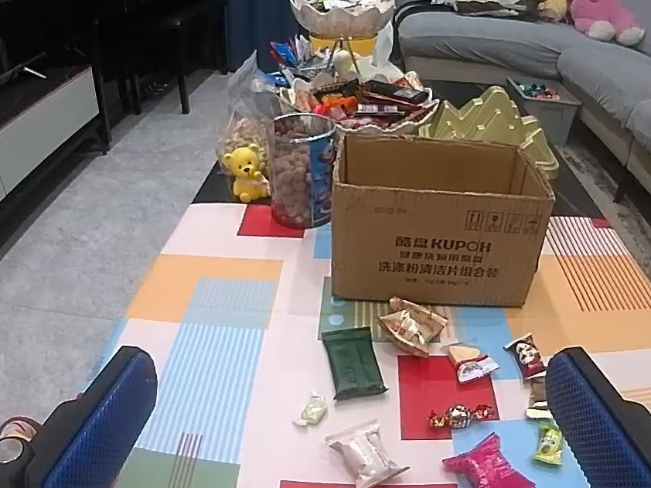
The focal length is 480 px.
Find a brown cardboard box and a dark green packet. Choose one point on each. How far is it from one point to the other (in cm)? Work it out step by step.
Brown cardboard box: pixel (431, 222), depth ≈ 48.5 cm
Dark green packet: pixel (349, 347), depth ≈ 48.5 cm
Offset in the image plane ≈ 15.6 cm
Depth offset = 48.5 − 48.5 = 0.0 cm
Straight-line distance = √(offset in the image plane² + depth offset²) = √(15.6² + 0.0²) = 15.6 cm
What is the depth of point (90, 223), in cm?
139.7
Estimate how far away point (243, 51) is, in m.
2.753
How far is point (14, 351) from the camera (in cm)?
92.5
